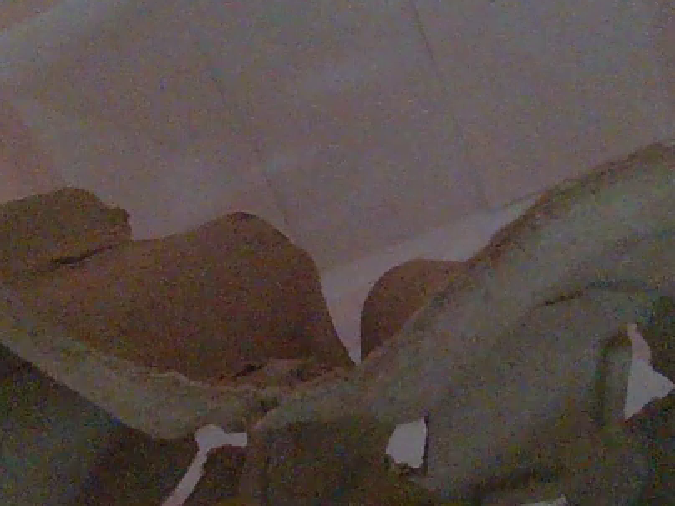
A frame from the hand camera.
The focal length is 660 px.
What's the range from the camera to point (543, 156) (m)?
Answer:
0.220 m.
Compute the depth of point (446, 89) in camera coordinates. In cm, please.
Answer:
22.2 cm.
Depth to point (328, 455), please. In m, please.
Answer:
0.066 m.
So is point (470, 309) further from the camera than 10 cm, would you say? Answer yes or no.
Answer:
No.
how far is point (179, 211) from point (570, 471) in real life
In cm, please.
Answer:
17.2 cm.
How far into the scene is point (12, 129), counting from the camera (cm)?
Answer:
24.0 cm.
